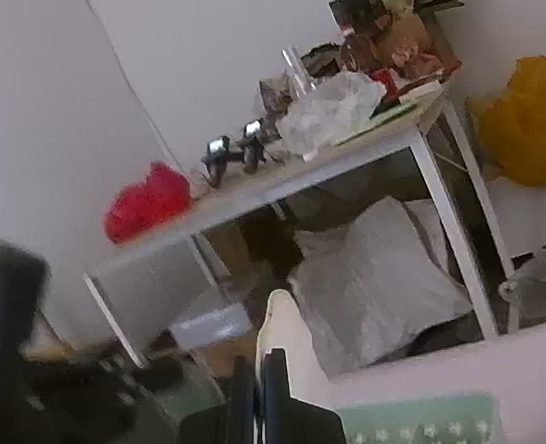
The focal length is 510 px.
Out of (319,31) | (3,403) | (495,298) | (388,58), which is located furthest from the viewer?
(319,31)

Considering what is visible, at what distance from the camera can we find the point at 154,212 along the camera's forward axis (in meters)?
1.449

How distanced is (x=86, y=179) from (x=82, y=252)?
0.373 meters

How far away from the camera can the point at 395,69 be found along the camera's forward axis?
1713mm

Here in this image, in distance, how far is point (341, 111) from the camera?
108.6 centimetres

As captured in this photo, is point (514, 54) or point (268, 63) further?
point (268, 63)

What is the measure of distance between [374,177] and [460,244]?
1051 millimetres

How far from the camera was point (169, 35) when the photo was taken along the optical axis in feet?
8.272

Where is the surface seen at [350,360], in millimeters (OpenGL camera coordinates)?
(255, -450, -1609)

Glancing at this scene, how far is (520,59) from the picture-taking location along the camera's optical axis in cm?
182.3

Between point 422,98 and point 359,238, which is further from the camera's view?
point 359,238

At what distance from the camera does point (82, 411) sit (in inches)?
8.06

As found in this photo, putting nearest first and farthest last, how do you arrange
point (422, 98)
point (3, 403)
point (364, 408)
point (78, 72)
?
point (3, 403) < point (364, 408) < point (422, 98) < point (78, 72)

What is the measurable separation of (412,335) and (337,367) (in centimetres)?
26.8

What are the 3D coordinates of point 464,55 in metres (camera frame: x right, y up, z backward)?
(0.795, 0.693, -1.924)

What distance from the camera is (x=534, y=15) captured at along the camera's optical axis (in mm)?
1738

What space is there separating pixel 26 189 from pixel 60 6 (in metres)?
1.174

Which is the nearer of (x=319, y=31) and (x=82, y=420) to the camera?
(x=82, y=420)

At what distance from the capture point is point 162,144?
2.795 m

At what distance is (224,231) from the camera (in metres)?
2.111

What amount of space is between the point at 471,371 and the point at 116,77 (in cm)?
262.3

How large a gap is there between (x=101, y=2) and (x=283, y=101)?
1.494m

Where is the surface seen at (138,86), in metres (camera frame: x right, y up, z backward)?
(-0.748, 0.771, -2.727)
